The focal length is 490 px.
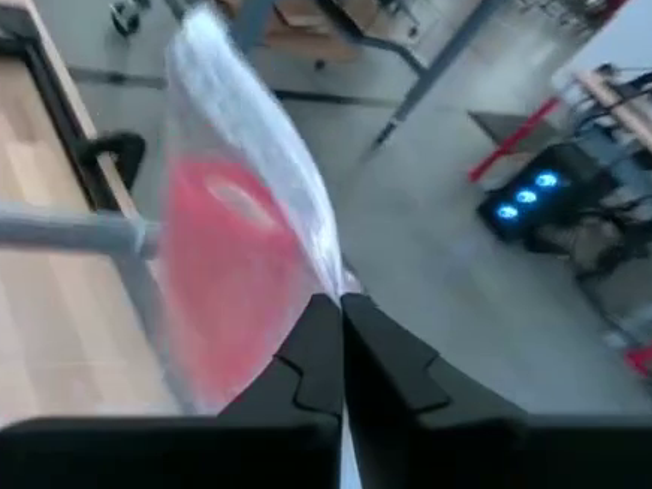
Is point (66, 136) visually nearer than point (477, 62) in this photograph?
Yes

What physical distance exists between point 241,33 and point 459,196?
65.26 inches

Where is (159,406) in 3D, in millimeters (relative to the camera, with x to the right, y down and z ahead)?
(-133, 128, 378)

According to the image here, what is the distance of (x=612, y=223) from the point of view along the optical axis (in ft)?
10.98

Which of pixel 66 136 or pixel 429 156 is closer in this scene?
pixel 66 136

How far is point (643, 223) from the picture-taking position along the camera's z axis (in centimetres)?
313.7

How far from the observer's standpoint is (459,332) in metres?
1.97

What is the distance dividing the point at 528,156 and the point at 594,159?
36.8 centimetres

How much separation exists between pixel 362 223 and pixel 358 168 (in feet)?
1.20

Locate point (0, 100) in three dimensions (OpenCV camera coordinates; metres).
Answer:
(-0.326, -0.144, 0.457)

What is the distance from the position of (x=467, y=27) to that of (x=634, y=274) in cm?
194.6

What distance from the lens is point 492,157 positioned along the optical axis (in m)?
2.91

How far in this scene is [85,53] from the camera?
69.12 inches

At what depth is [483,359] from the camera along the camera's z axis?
1.95 metres

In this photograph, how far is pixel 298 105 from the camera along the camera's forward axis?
232.9cm

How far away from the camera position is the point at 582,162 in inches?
100.15

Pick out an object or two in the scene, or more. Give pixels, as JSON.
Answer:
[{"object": "small red cloth roll", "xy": [229, 295]}, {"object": "crinkly clear plastic bag", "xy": [257, 136]}]

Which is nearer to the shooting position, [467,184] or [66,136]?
[66,136]
